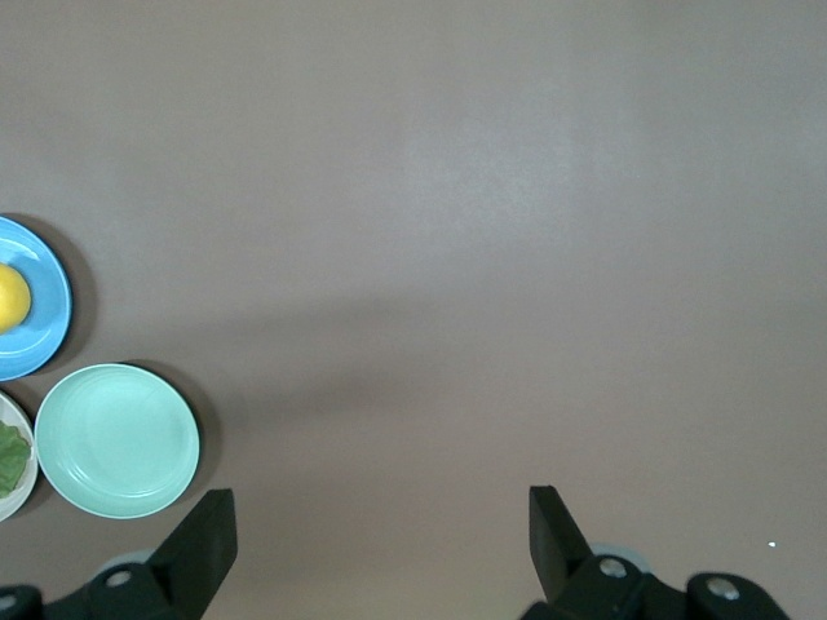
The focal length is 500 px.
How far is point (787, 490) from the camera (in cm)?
63.1
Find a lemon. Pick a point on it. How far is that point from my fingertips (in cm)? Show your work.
Where the fingertips would meet: pixel (384, 494), depth ≈ 16.4 cm
Lemon: pixel (16, 297), depth ≈ 55.2 cm
Ahead = object depth - fingertip depth = 55.2 - 16.4 = 38.8 cm
Right of the fingertips ≈ -43.6 cm
Down from the fingertips ≈ -7.6 cm
Distance = sqrt(ahead^2 + right^2 + down^2) = sqrt(38.8^2 + (-43.6)^2 + (-7.6)^2) = 58.9 cm
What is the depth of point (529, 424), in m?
0.62
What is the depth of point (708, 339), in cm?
60.5
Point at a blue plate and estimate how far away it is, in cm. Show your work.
Location: (30, 342)
Edges: (35, 235), (35, 370)
Apparent size = 370 - 235 = 135 px
Physical size ≈ 15.7 cm
Depth = focal length * physical size / apparent size = 500 * 15.7 / 135 = 58.1 cm
